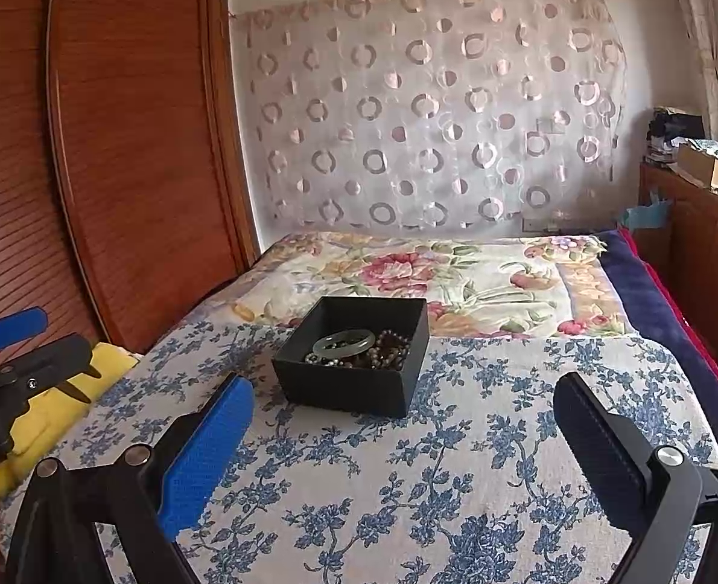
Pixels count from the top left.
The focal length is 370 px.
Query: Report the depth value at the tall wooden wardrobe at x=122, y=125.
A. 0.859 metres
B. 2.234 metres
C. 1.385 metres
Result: A
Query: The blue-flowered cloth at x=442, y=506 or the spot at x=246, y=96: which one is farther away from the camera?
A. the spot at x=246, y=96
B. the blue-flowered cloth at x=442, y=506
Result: A
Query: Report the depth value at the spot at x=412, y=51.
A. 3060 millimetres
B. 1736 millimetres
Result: B
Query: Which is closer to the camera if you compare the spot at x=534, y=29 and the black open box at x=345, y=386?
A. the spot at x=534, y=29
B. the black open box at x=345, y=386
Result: B
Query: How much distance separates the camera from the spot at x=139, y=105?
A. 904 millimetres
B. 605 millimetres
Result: A
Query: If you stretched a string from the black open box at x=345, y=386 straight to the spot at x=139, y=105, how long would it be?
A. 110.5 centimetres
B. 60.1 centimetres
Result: A
